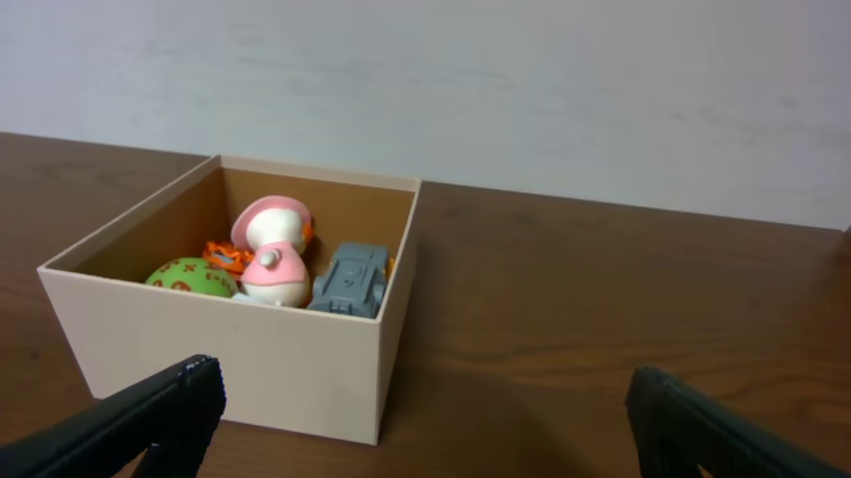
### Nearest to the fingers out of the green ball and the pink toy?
green ball

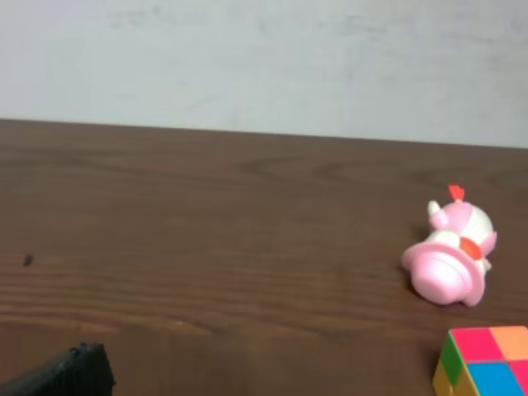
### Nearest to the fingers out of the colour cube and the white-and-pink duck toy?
colour cube

